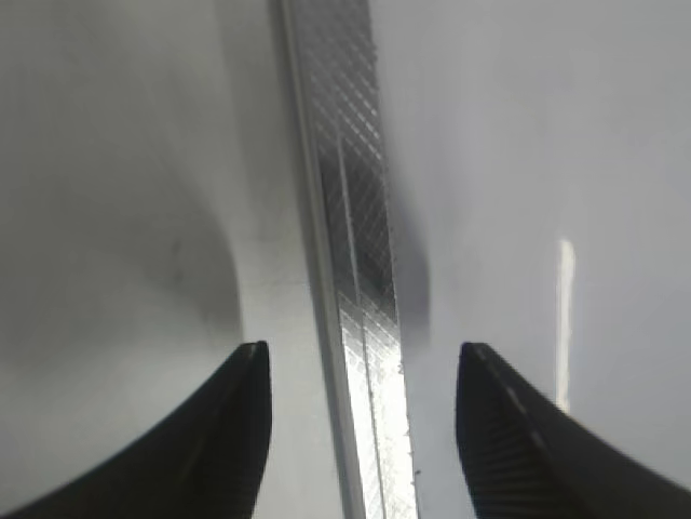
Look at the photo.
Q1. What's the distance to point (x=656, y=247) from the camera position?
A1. 16.2 cm

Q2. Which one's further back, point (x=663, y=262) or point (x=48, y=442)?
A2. point (x=663, y=262)

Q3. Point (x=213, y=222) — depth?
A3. 12.4 cm

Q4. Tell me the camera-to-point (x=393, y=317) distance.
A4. 14.1 cm

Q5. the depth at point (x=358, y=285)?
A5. 13.6 cm

